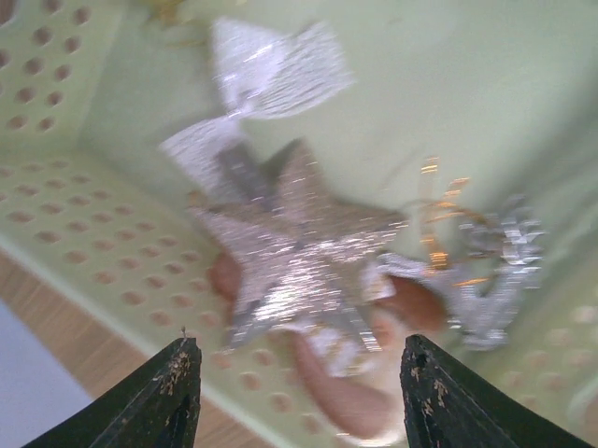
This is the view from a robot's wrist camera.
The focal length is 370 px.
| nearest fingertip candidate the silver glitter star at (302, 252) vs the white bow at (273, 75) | silver glitter star |
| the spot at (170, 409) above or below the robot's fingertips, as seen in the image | below |
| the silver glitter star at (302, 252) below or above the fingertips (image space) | above |
